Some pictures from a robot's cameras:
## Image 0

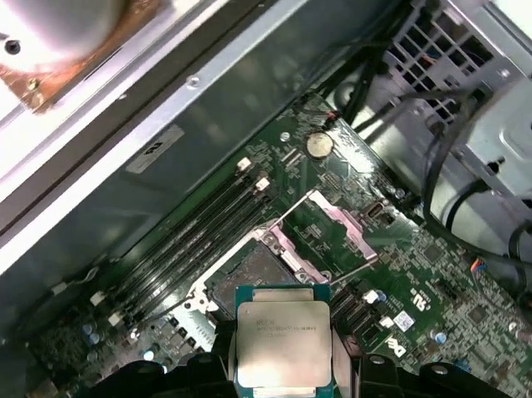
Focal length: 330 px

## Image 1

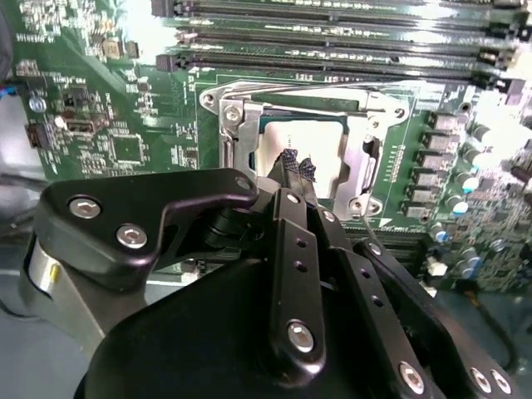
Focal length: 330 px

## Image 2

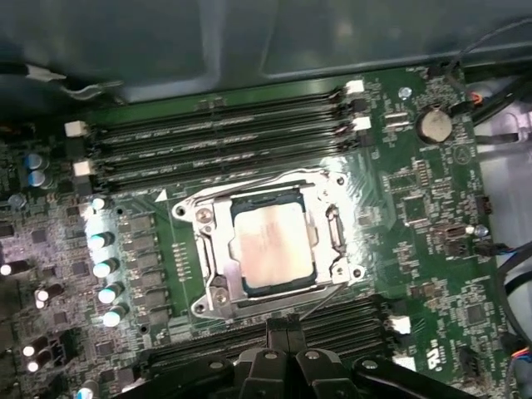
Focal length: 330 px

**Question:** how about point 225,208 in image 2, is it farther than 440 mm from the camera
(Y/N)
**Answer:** N

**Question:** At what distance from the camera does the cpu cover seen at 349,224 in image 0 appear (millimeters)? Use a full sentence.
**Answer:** The camera's distance to the cpu cover seen at 349,224 in image 0 comes out to 260 mm.

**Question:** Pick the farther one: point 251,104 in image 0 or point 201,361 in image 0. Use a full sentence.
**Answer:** Between point 251,104 in image 0 and point 201,361 in image 0, the more distant from the lens is point 251,104 in image 0.

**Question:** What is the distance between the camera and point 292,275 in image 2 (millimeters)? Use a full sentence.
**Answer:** From where the picture was taken, point 292,275 in image 2 is about 185 mm away.

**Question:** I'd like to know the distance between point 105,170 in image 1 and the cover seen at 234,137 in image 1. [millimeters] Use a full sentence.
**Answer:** The Euclidean distance from point 105,170 in image 1 to the cover seen at 234,137 in image 1 measures 78 mm.

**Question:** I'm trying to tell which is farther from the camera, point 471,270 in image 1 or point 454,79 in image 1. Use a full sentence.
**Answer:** Of point 471,270 in image 1 and point 454,79 in image 1, the more remote from the camera is point 471,270 in image 1.

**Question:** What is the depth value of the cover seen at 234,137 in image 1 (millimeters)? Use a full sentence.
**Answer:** Measured from the camera, the cover seen at 234,137 in image 1 is 168 mm away.

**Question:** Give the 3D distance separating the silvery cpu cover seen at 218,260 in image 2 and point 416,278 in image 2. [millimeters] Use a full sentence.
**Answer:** The Euclidean distance from the silvery cpu cover seen at 218,260 in image 2 to point 416,278 in image 2 measures 123 mm.

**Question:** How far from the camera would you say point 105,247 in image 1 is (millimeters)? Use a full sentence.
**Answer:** The picture puts point 105,247 in image 1 at a depth of 66 mm.

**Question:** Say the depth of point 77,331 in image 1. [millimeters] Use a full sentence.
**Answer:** Looking through the camera, point 77,331 in image 1 is about 68 mm away.

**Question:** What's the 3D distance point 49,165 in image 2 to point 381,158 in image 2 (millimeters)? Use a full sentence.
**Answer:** In the real scene, point 49,165 in image 2 and point 381,158 in image 2 are separated by 189 mm, point to point.

